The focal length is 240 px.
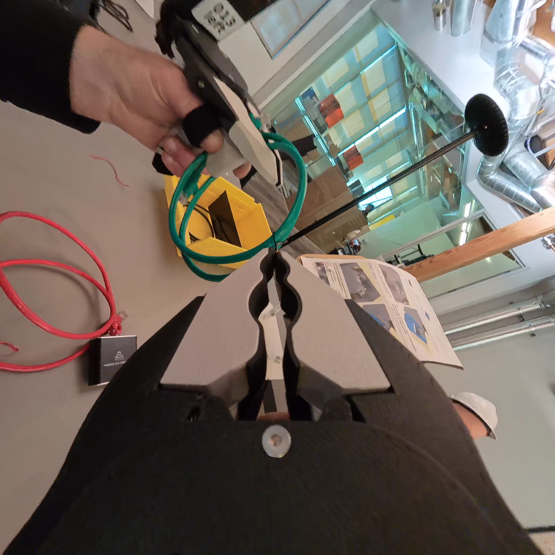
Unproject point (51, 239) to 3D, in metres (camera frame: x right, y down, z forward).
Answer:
(-0.316, -0.053, 0.330)

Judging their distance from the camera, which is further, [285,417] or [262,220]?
[262,220]

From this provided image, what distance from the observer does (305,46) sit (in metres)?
4.309

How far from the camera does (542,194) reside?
7.620ft

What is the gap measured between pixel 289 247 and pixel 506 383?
353.9 centimetres

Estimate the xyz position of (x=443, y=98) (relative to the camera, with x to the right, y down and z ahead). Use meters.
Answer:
(2.578, -2.780, 3.754)

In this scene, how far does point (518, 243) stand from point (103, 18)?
3.165 metres

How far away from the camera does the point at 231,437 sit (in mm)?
50

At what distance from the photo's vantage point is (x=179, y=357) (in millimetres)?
71

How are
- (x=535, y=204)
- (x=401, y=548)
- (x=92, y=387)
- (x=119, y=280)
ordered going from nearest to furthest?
(x=401, y=548) → (x=92, y=387) → (x=119, y=280) → (x=535, y=204)

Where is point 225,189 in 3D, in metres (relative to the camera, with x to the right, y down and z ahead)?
(-0.143, -0.238, 0.644)

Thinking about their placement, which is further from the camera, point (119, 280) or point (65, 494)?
point (119, 280)

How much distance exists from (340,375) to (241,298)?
0.046 meters

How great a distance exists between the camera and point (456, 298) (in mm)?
3413

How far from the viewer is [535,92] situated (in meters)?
2.229

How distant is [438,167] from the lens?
472.3cm

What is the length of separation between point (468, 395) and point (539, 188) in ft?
8.127

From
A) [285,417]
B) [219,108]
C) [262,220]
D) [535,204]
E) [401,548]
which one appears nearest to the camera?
[401,548]

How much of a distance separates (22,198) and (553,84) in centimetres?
368.7

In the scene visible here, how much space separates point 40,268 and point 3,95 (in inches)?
7.39

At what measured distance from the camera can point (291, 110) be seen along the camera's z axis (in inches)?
194.32

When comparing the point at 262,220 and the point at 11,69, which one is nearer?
the point at 11,69

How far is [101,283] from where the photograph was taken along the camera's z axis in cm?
36.2
